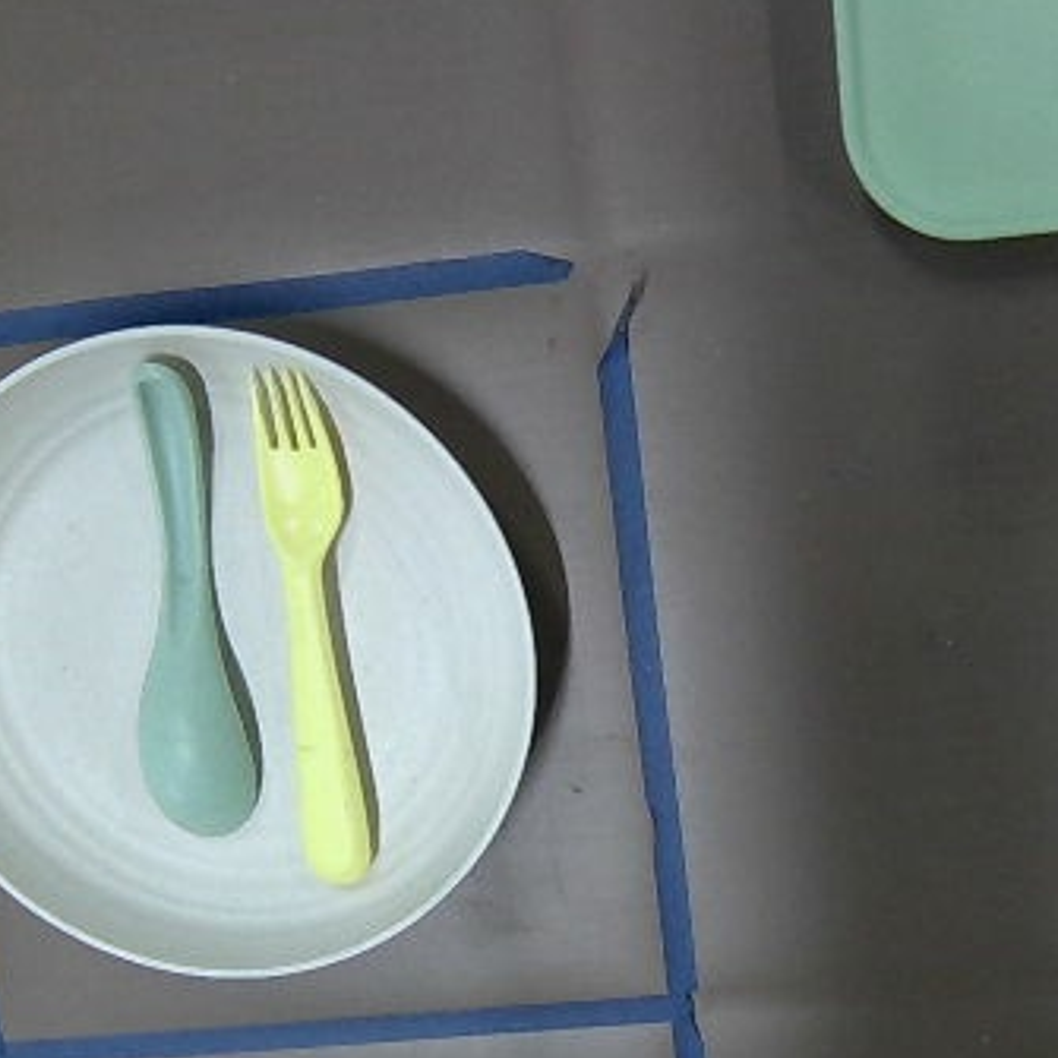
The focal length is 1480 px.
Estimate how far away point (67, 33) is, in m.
0.430
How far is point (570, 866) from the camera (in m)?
0.488
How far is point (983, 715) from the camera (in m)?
0.464
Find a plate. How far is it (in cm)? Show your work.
Pixel: (26, 547)
Endpoints: (206, 330), (206, 974)
Apparent size = 974 − 330 = 644 px
Real size ≈ 20.5 cm
Distance = focal length × real size / apparent size = 1480 × 20.5 / 644 = 47.1 cm
